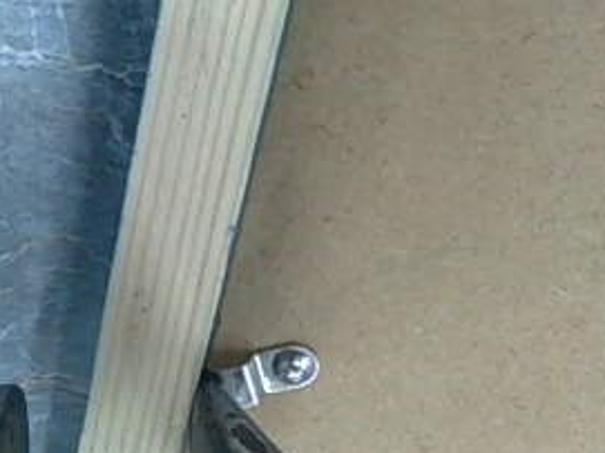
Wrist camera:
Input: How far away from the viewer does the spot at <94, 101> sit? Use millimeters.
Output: 139 mm.
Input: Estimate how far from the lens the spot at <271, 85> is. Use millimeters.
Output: 136 mm.
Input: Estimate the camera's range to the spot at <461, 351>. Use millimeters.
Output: 161 mm.
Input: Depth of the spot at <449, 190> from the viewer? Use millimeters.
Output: 149 mm.
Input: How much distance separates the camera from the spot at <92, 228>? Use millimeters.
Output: 147 mm.
